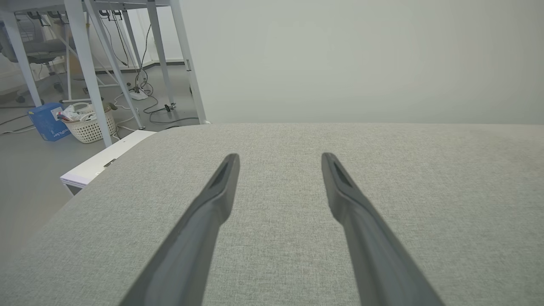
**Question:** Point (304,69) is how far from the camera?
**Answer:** 24 inches

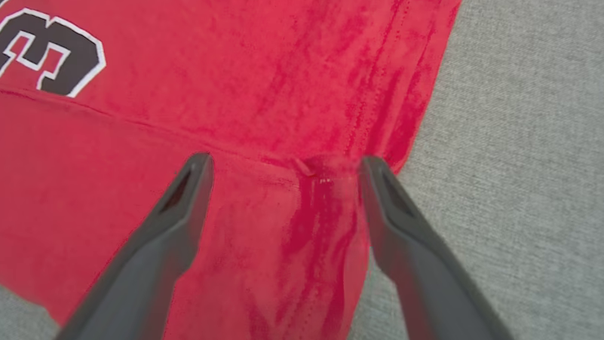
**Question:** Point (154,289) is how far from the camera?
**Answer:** 3 inches

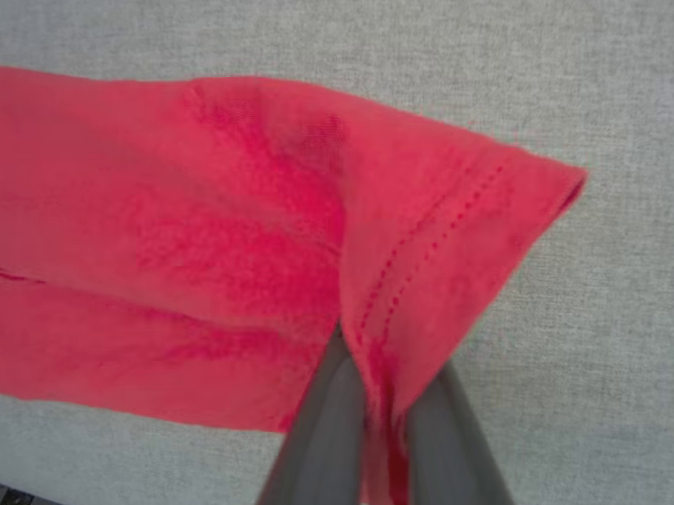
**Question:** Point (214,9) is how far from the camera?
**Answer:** 6 inches

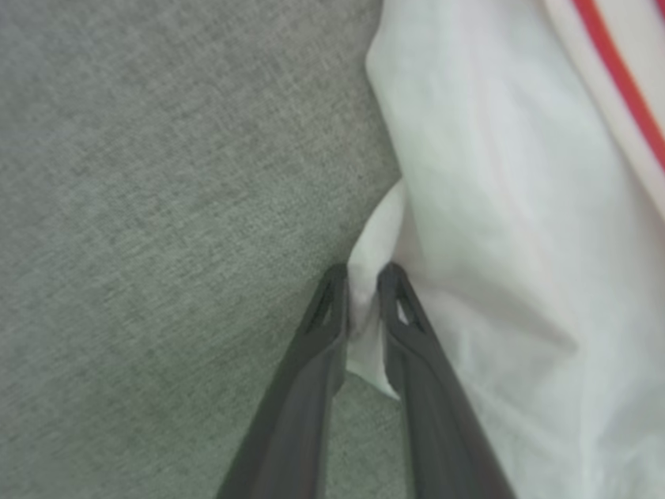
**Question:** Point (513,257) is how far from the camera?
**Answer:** 3 inches

